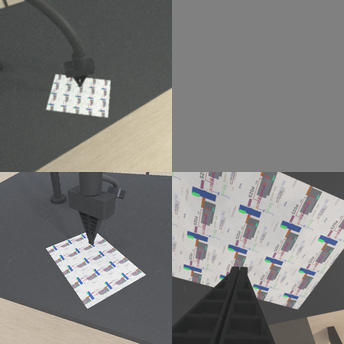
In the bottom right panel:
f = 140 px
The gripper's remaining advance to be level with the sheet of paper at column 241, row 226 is 71 mm.
